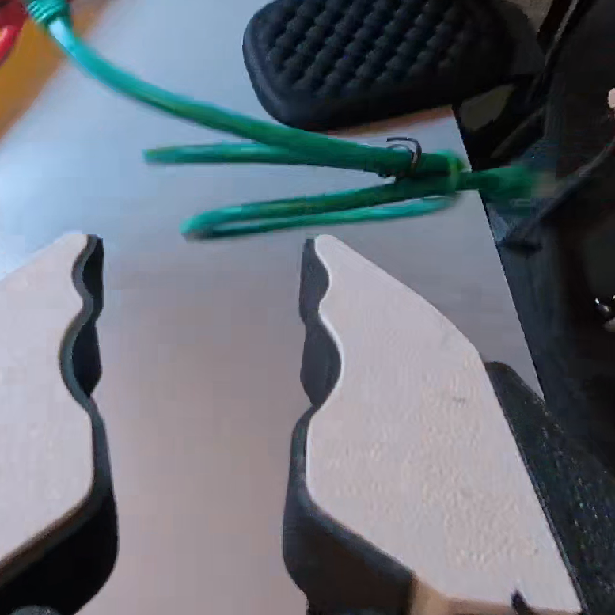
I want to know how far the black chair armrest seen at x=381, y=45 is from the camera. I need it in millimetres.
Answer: 458
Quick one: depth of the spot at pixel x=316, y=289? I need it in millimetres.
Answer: 112
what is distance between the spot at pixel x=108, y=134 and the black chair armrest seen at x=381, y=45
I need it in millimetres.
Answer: 204
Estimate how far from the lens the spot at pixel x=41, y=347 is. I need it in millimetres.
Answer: 89
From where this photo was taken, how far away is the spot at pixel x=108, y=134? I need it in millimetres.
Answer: 440
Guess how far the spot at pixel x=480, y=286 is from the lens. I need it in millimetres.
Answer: 405
